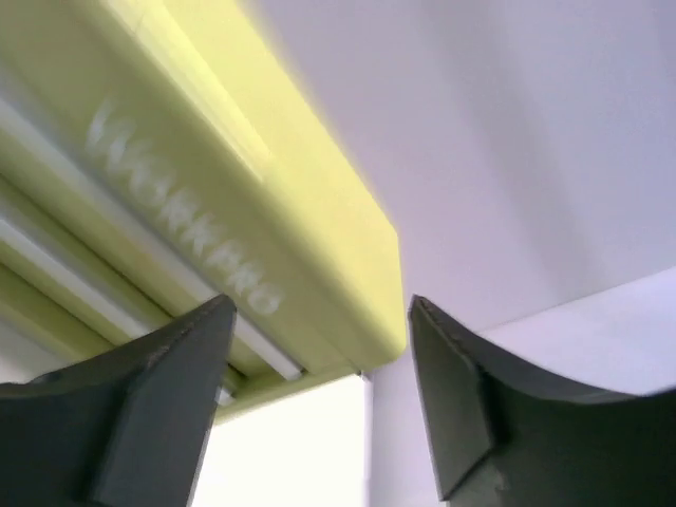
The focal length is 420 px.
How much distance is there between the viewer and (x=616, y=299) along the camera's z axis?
580 mm

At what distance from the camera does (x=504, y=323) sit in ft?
2.154

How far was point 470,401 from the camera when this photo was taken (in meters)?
0.085

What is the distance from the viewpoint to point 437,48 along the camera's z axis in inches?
17.31

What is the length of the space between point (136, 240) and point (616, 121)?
1.676ft

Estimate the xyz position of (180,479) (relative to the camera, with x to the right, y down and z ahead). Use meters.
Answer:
(-0.039, 0.054, 0.102)

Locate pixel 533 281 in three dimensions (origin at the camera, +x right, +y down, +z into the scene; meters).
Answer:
(0.286, 0.032, 0.603)

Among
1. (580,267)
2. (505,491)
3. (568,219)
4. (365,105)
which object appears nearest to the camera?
(505,491)

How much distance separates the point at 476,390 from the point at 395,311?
191 millimetres

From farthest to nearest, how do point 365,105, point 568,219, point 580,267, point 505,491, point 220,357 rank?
1. point 580,267
2. point 568,219
3. point 365,105
4. point 220,357
5. point 505,491

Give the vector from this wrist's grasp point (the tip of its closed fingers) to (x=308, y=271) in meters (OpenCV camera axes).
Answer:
(-0.009, -0.010, 0.071)

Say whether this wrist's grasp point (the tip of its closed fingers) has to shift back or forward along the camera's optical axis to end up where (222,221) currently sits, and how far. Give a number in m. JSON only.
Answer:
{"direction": "forward", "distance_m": 0.055}

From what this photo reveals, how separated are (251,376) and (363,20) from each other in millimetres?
372

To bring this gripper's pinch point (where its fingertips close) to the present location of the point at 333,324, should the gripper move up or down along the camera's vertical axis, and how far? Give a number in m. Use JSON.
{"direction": "down", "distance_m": 0.022}

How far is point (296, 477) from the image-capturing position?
0.430 m

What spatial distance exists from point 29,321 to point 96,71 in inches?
7.22

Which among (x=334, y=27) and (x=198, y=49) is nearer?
(x=198, y=49)

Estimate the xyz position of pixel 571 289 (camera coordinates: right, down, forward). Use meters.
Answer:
(0.344, 0.044, 0.604)

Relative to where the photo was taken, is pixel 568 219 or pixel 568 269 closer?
pixel 568 219

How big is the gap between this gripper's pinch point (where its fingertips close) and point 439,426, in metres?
0.059

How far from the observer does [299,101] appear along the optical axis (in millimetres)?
285

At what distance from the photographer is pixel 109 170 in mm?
191

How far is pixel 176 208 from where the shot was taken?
201 mm

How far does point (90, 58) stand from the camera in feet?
0.526

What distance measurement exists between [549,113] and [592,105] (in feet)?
0.144

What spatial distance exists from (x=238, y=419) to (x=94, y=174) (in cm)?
28.0

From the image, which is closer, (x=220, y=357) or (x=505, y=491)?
(x=505, y=491)
